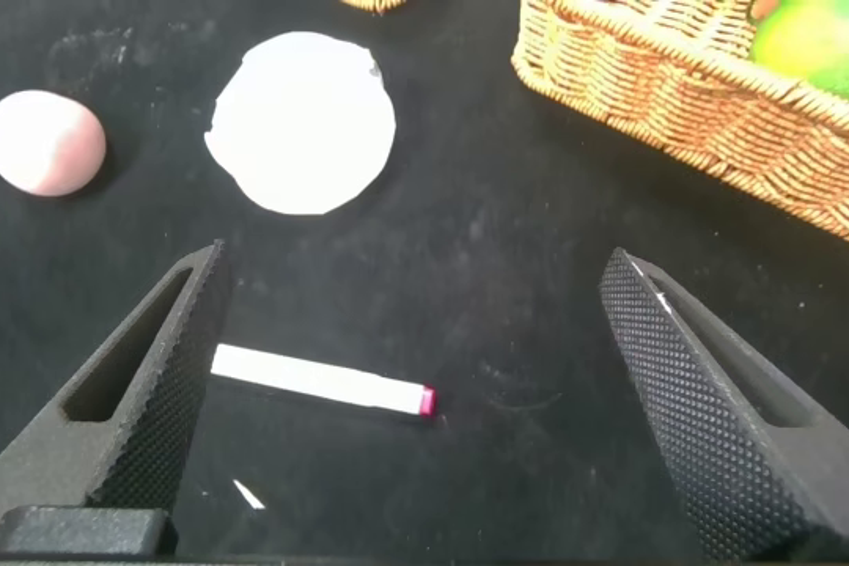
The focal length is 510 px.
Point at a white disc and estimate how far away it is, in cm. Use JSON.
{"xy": [299, 135], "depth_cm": 28.8}
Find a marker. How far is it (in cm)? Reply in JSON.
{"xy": [321, 379], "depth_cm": 25.8}
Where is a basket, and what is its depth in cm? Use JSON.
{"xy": [639, 62], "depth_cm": 22.4}
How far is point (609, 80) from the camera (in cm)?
24.6
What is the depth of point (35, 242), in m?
0.341
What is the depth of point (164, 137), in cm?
34.2
